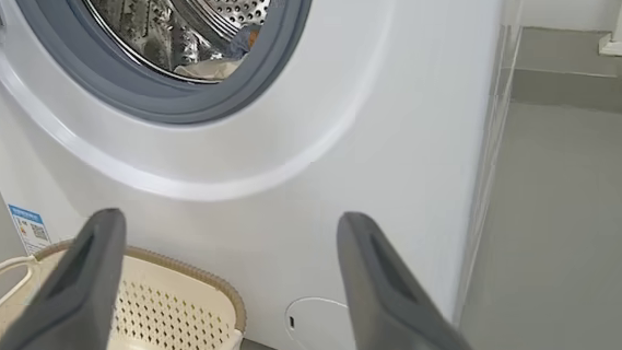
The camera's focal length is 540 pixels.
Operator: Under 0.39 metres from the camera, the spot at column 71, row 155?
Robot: no
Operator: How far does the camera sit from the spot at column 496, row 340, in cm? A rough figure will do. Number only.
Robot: 62
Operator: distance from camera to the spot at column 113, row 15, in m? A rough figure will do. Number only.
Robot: 0.56
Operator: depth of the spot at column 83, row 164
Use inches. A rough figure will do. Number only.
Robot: 22
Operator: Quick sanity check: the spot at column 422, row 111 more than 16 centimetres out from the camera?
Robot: yes
